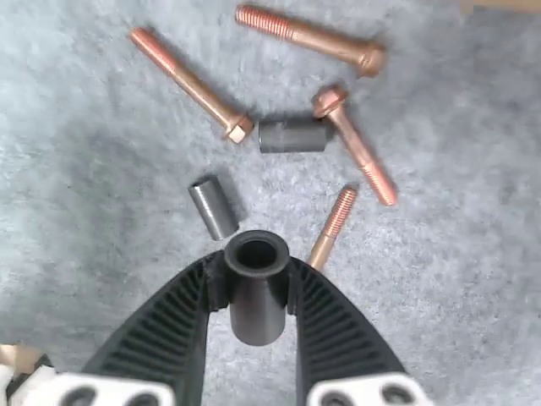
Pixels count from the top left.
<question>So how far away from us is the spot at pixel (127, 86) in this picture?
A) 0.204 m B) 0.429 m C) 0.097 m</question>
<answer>A</answer>
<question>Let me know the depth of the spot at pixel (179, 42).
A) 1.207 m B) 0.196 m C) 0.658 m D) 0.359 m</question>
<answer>B</answer>
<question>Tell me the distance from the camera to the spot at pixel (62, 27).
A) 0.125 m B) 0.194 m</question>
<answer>B</answer>
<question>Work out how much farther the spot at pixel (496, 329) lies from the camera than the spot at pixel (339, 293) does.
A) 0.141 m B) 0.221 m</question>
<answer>A</answer>
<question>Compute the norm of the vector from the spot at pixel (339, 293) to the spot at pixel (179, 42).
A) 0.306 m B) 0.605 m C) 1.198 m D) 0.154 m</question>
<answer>D</answer>
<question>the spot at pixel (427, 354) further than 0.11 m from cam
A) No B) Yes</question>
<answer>B</answer>
